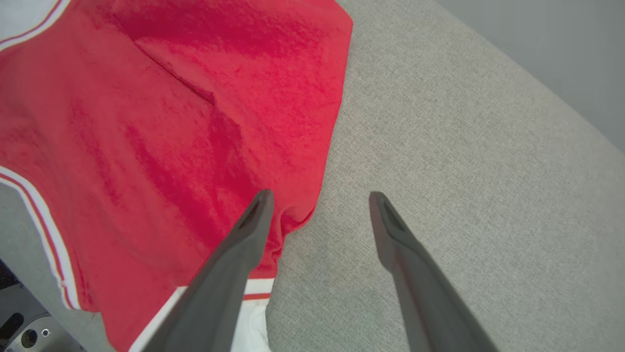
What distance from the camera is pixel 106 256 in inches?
6.88

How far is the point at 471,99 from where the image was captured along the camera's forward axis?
0.788ft

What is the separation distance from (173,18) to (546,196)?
377 millimetres

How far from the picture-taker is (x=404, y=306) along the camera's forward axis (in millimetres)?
69

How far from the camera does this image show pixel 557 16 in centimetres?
35.6

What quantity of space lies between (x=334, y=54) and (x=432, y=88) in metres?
0.106

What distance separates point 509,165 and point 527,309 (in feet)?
0.425

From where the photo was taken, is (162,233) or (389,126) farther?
(389,126)

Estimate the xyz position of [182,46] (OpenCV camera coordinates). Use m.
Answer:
(-0.111, -0.111, 0.202)

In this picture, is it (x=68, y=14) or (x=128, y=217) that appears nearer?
(x=128, y=217)

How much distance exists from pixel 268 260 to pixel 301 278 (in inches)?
1.37

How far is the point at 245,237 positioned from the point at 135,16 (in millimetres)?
230

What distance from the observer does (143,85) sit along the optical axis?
0.198 metres

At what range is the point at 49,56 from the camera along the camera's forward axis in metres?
0.195

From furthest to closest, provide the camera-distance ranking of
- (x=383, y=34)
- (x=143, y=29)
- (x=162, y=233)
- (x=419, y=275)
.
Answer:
(x=383, y=34)
(x=143, y=29)
(x=162, y=233)
(x=419, y=275)

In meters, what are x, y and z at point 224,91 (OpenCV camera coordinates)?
(-0.072, -0.070, 0.198)

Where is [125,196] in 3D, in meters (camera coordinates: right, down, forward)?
(-0.143, 0.016, 0.181)

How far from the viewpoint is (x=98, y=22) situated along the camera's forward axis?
0.202 m

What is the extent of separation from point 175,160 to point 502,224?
0.286 m

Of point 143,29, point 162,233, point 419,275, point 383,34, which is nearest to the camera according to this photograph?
point 419,275

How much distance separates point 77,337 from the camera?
17.9 cm

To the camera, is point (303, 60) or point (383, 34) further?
point (383, 34)

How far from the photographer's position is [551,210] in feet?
0.732
